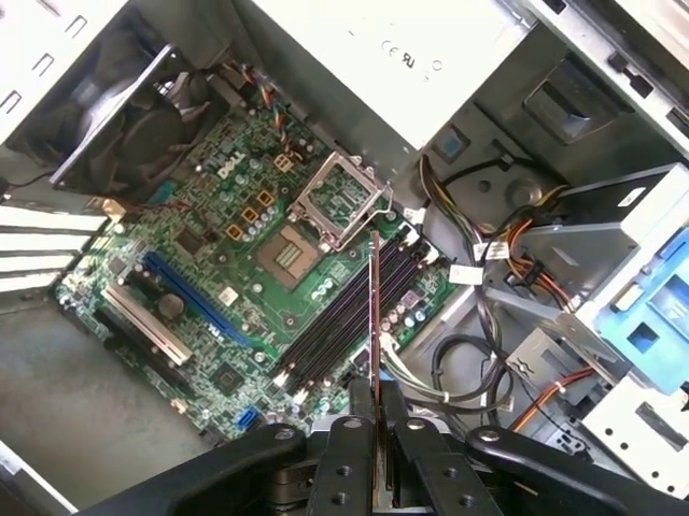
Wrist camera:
Q1. whats closer to the camera the surface at 169,130 or the surface at 202,395
A1. The surface at 169,130

Q2. Could you tell me how far apart the surface at 502,120 and the surface at 604,254 really are?
A2. 15.0 centimeters

Q3. I'd like the distance from the camera to the surface at 651,43.
A3. 17.8 centimeters

Q4. which is nearer, the surface at 604,254 or the surface at 502,120
A4. The surface at 604,254

Q5. The surface at 117,310 is how far from the camera?
A5. 34.8 centimeters

